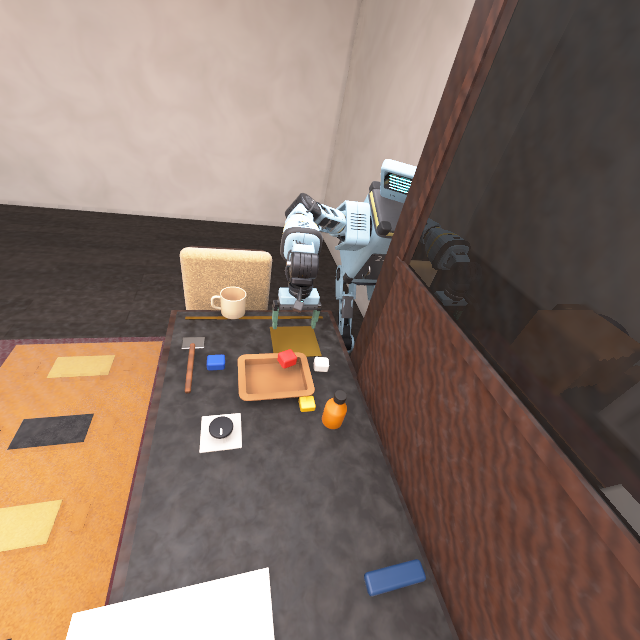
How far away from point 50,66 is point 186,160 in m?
1.160

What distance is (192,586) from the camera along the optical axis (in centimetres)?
60.4

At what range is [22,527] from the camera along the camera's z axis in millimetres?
1205

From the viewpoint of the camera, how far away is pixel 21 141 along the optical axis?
9.233 ft

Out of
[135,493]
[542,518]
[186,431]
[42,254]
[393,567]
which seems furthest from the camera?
[42,254]

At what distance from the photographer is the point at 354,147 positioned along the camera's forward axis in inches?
113.56

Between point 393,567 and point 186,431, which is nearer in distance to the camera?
point 393,567

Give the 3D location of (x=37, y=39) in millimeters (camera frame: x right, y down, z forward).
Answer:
(-2255, -2239, 2438)

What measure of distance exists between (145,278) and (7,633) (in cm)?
214.7

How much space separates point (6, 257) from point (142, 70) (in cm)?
196.2

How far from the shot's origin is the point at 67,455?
143.6 centimetres

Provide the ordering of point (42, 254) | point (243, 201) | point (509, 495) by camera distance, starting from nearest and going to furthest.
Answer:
point (509, 495) < point (42, 254) < point (243, 201)

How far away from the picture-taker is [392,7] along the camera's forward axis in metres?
2.206

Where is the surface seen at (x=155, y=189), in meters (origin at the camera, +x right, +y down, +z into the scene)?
(-1.784, -1.415, 3.312)

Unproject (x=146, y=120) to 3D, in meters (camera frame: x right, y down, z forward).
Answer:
(-1.657, -1.905, 2.917)

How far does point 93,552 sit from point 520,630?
1453 mm

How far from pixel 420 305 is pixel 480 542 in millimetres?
489

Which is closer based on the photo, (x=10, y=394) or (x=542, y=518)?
(x=542, y=518)

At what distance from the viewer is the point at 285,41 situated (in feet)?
9.098

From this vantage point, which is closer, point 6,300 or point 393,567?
point 393,567

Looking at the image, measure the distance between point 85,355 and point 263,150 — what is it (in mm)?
2630

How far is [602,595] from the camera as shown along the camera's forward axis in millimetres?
386

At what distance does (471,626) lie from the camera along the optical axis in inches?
23.51
